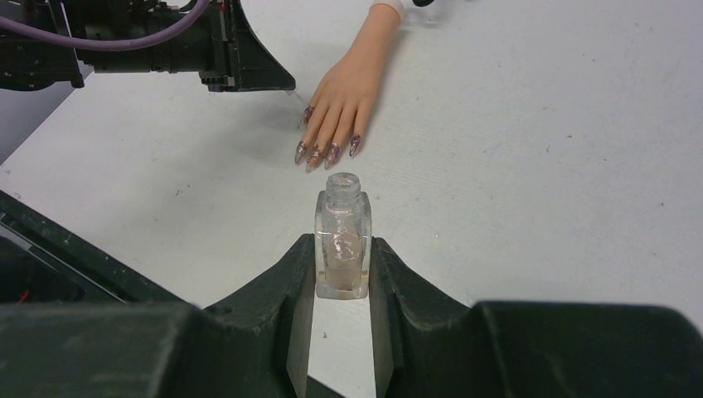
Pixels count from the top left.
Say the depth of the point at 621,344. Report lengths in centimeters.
3.1 centimeters
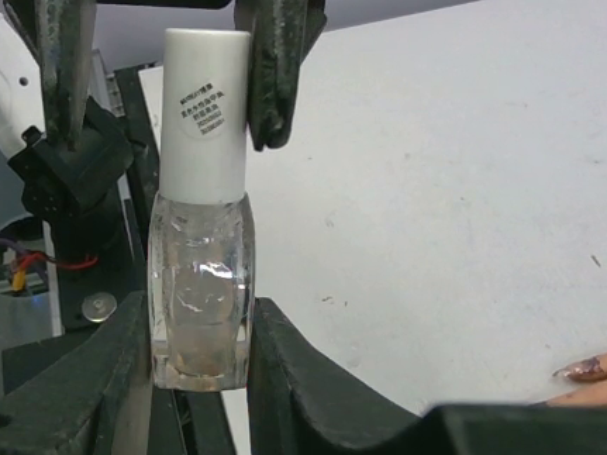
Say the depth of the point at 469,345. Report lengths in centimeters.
51.4 centimeters
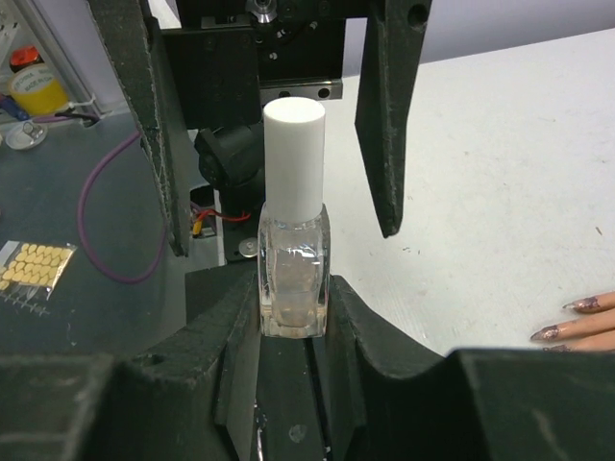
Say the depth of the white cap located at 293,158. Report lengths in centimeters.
10.1 centimeters
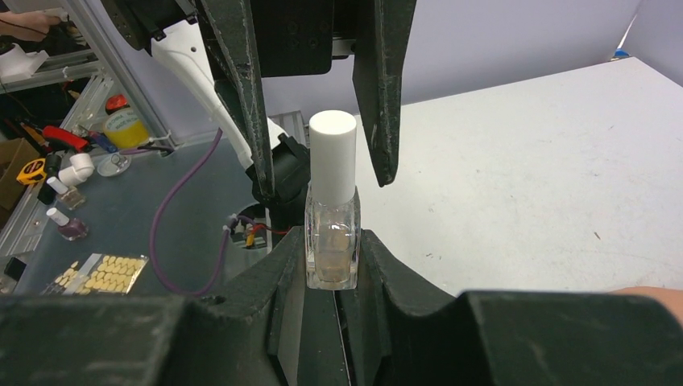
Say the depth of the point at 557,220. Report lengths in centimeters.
51.6 centimeters
